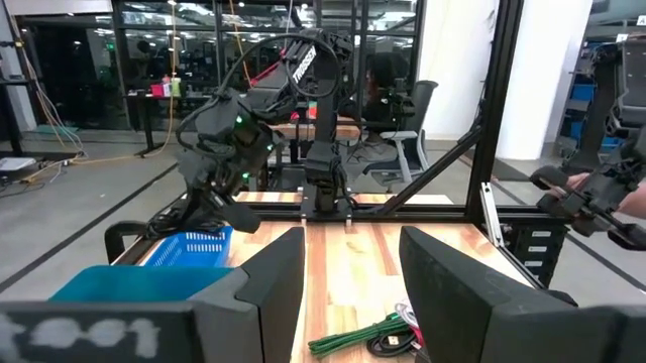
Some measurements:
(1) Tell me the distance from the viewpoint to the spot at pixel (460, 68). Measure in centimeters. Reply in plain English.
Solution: Relative to the camera, the spot at pixel (460, 68) sits at a depth of 441.1cm.
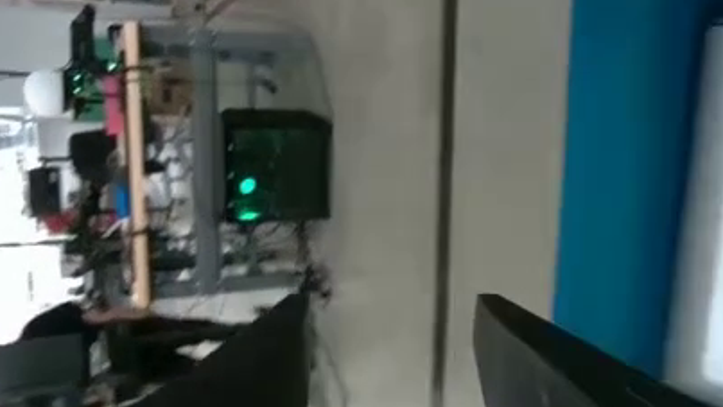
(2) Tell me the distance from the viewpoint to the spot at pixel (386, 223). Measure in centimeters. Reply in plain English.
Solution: Relative to the camera, the spot at pixel (386, 223) sits at a depth of 227.2cm.
